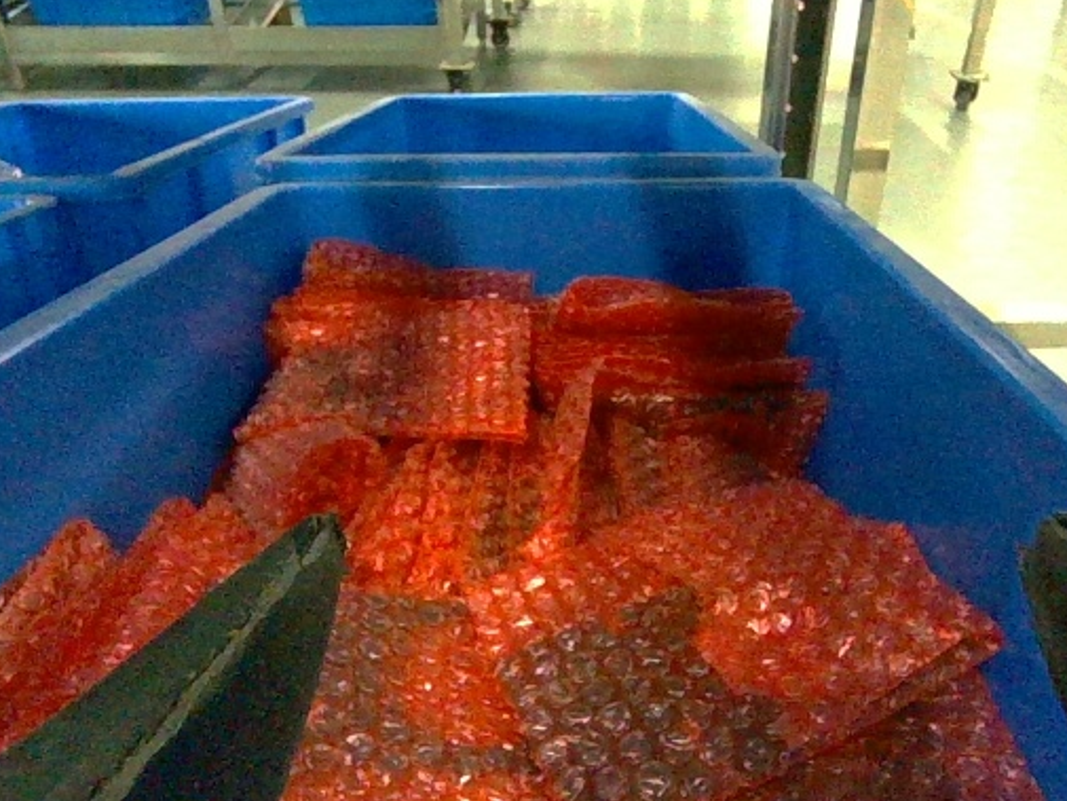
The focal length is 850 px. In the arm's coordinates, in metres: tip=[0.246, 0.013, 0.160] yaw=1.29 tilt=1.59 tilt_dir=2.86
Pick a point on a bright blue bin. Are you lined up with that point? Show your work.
Bright blue bin: at (960, 419)
Going straight down, the gripper lands: below the image
Error right in the image ≈ 0.111 m
Error up in the image ≈ 0.170 m
Image right, in the arm's axes = (cos(yaw), sin(yaw)) = (cos(1.29), sin(1.29)) = (0.277, 0.961)
Image up, in the arm's axes = (-sin(yaw), cos(yaw)) = (-0.961, 0.277)
Move = error right × image right + error up × image up = 0.111 × (0.277, 0.961) + 0.170 × (-0.961, 0.277) = (-0.133, 0.154) m
Target = tip + move = (0.246, 0.013) + (-0.133, 0.154) = (0.113, 0.167) m
Length of the move = √((-0.133)² + 0.154²) = 0.203 m
Lined up (within 0.02 m)? 0.203 ≥ 0.02, so no
